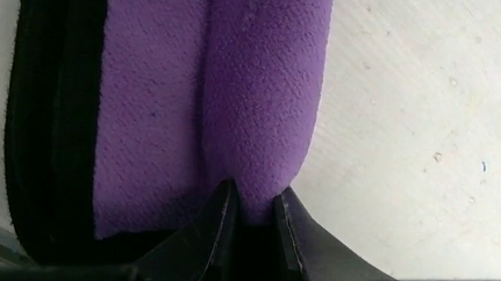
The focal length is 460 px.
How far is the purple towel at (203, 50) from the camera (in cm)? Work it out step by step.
Physical size ≈ 7.0 cm
Endpoints: (104, 38), (322, 66)
Size in the image = √((322 − 104)² + (66 − 38)²) = 220 px
Depth = focal length × physical size / size in the image = 460 × 7.0 / 220 = 14.6 cm
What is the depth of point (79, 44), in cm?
14.5
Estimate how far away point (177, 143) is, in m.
0.149
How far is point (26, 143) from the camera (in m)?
0.143
